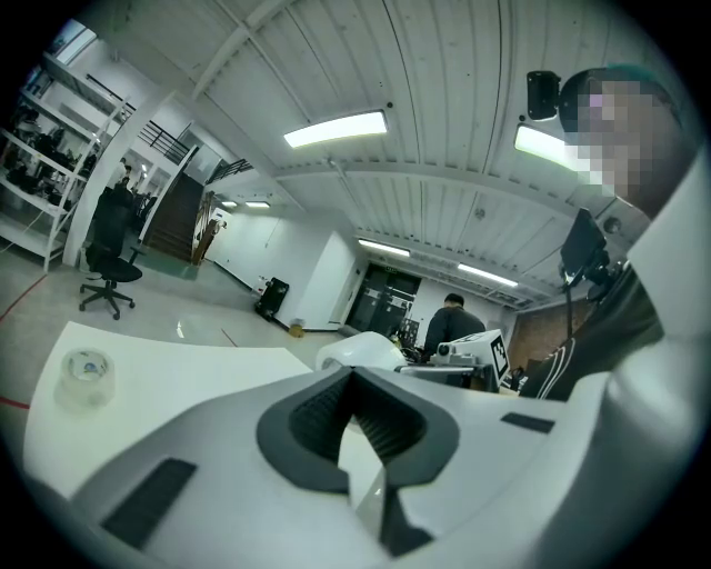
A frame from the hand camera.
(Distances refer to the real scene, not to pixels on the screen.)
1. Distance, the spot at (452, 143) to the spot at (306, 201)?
Roughly 81.1in in a straight line.
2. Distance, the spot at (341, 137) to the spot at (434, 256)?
Roughly 69.8in in a straight line.
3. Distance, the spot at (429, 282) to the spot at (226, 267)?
Roughly 154.8in in a straight line.
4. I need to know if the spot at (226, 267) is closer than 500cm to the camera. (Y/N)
Y
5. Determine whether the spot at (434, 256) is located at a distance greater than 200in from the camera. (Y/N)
N
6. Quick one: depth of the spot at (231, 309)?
Somewhere near 78.5in.
